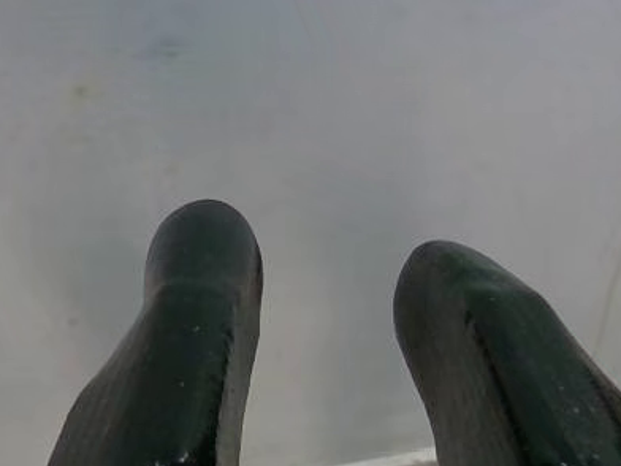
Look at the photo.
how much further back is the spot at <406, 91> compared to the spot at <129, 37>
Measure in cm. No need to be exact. 7
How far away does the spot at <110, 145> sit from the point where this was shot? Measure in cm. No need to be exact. 54
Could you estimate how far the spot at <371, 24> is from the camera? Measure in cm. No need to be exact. 52
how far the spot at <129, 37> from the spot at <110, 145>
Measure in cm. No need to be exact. 10
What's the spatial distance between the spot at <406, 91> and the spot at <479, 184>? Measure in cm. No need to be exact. 14
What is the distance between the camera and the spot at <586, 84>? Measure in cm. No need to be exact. 60
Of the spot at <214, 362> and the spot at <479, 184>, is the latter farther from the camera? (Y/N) Y
